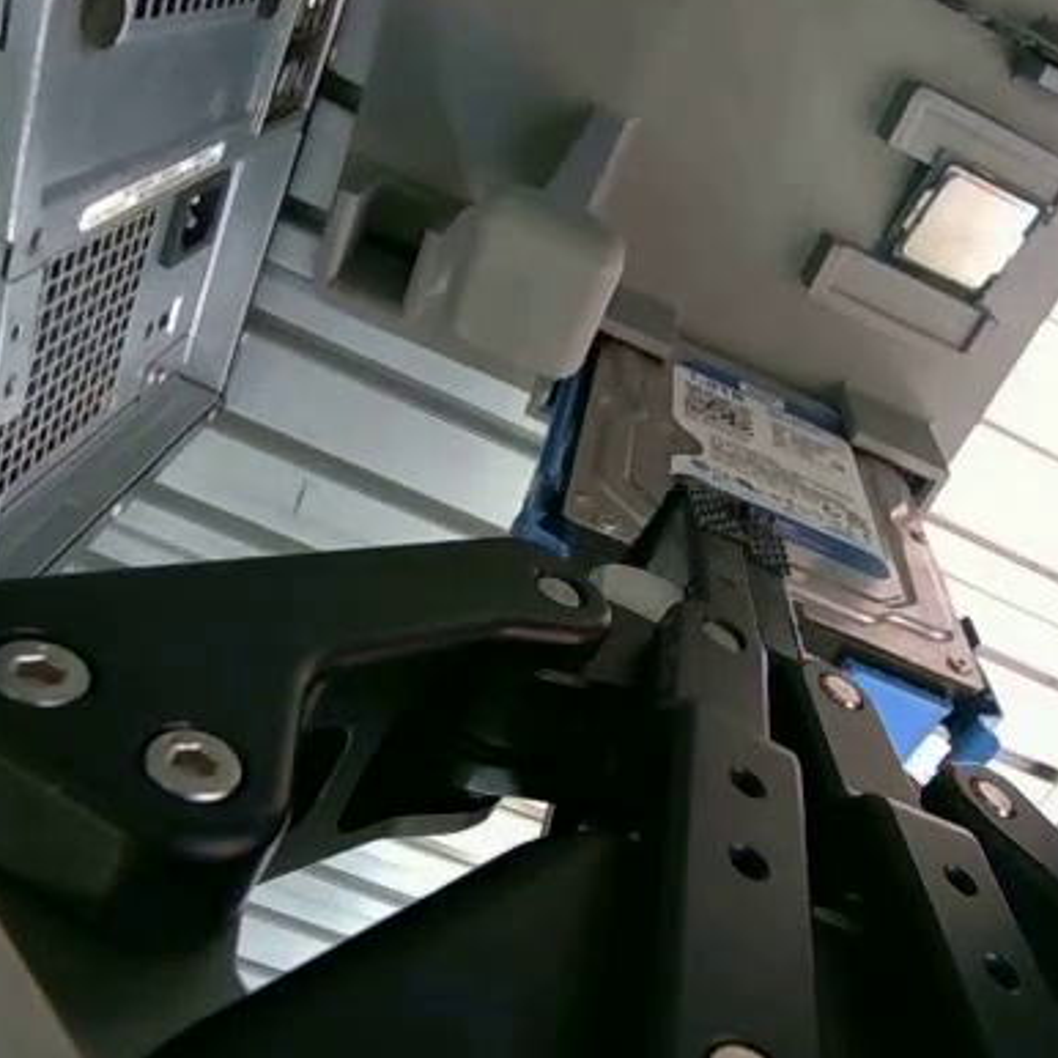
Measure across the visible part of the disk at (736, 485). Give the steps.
Physical size: about 10.0 cm
Edge pixels: (582, 417), (940, 576)
Size in pixels = sqrt((940 - 582)^2 + (576 - 417)^2) = 392 px
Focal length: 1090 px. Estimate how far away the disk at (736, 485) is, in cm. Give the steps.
Distance from the camera = focal length * physical size / size in pixels = 1090 * 10.0 / 392 = 27.8 cm
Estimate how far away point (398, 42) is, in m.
0.31
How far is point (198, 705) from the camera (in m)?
0.08
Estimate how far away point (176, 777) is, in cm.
7.0
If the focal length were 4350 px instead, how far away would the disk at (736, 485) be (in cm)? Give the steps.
Distance from the camera = focal length * physical size / size in pixels = 4350 * 10.0 / 392 = 111.0 cm
